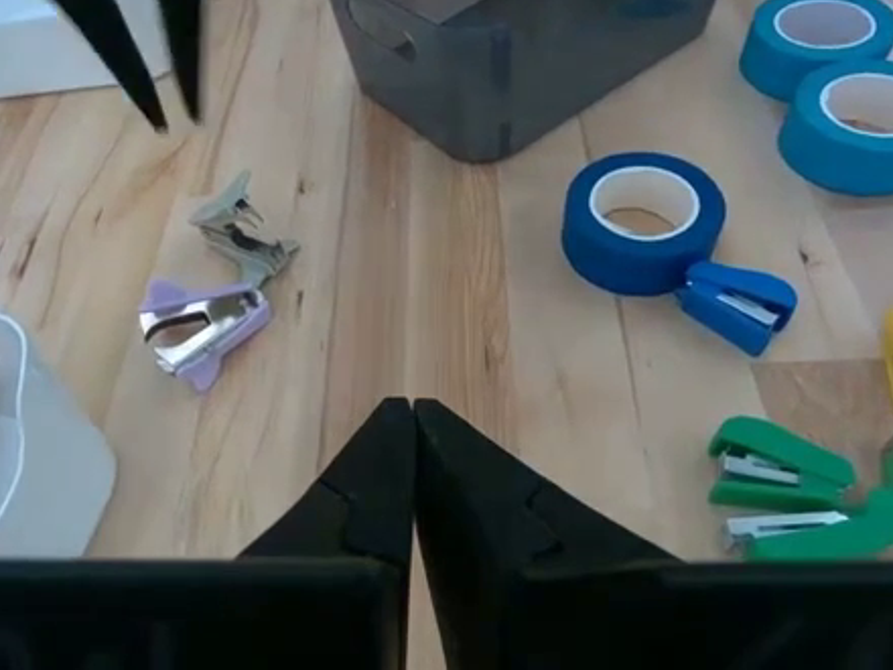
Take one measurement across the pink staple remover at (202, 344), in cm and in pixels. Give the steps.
True size: about 4.3 cm
Endpoints: (201, 390), (205, 293)
Size in the image = sqrt((205 - 201)^2 + (390 - 293)^2) = 97 px
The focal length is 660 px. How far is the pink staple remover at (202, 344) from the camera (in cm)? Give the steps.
Distance from the camera = focal length * true size / size in the image = 660 * 4.3 / 97 = 29.3 cm
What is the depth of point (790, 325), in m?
0.252
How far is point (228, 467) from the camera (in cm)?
26.1
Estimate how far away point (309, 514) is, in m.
0.067
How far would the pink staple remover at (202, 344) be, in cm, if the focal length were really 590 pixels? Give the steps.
Distance from the camera = focal length * true size / size in the image = 590 * 4.3 / 97 = 26.2 cm
